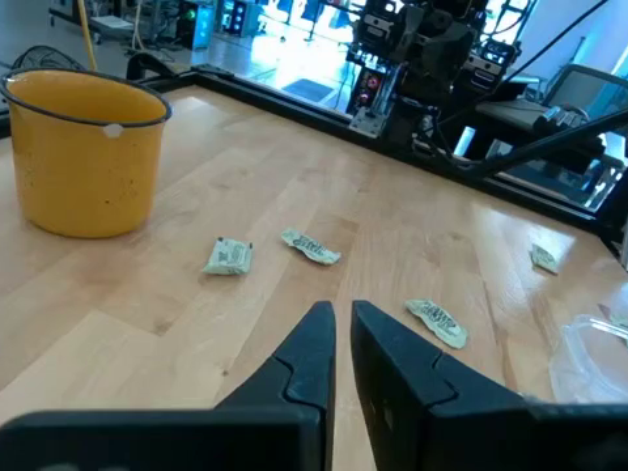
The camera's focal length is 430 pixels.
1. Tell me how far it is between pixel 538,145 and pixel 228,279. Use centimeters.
60.1 centimeters
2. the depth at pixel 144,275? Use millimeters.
I'd say 310 millimeters.
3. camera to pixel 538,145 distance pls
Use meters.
Pixel 538,145 sits about 0.706 meters away.
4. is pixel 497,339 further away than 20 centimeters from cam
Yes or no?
yes
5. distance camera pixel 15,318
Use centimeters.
24.6 centimeters, roughly.
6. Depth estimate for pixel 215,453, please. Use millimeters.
That's 35 millimeters.
